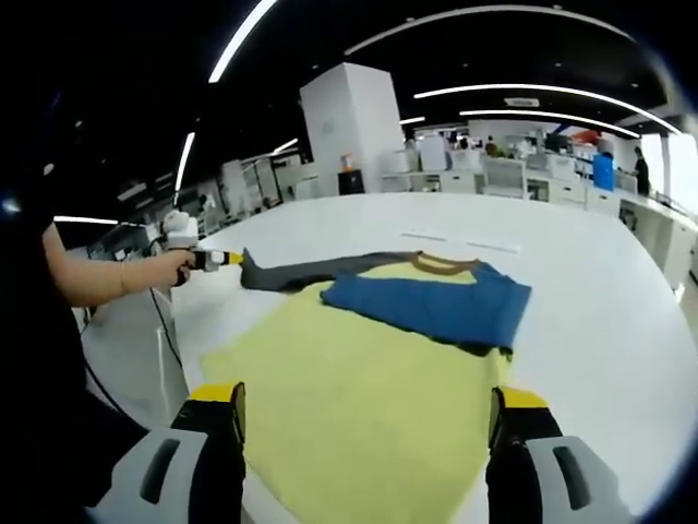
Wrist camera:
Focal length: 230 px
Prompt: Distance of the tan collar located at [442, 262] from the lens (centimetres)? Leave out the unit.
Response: 41.2

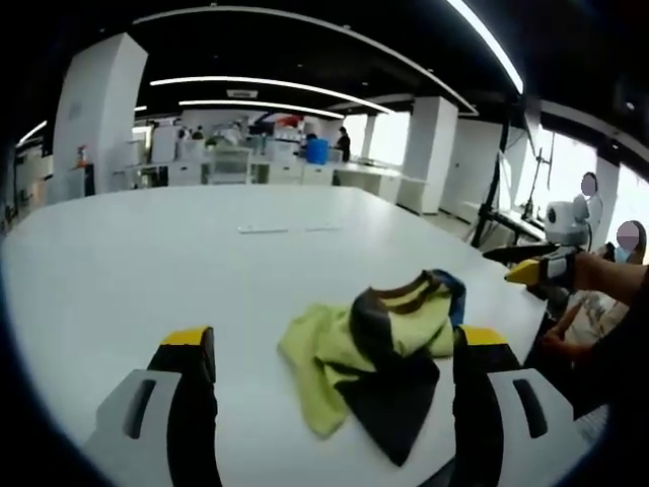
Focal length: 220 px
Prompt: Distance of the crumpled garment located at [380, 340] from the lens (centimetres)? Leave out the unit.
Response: 21.8

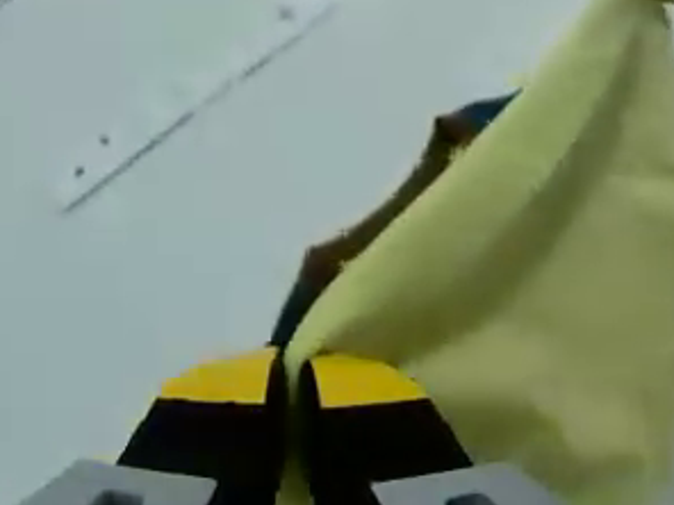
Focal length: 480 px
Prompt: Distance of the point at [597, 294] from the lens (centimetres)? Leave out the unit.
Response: 20.3

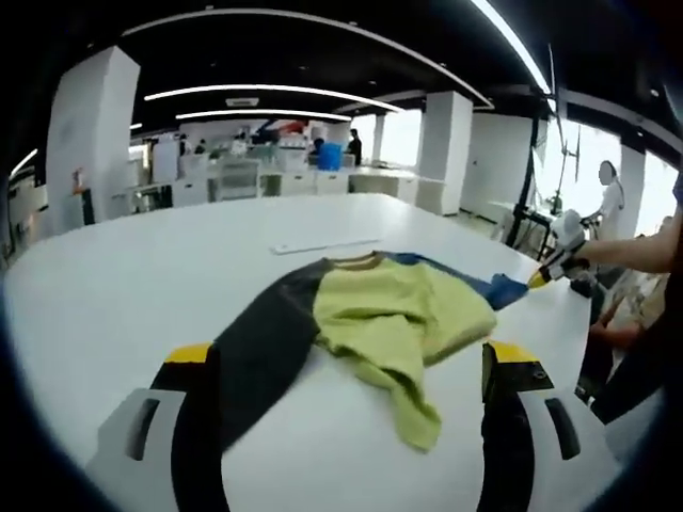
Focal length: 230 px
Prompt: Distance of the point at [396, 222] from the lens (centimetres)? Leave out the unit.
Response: 78.0

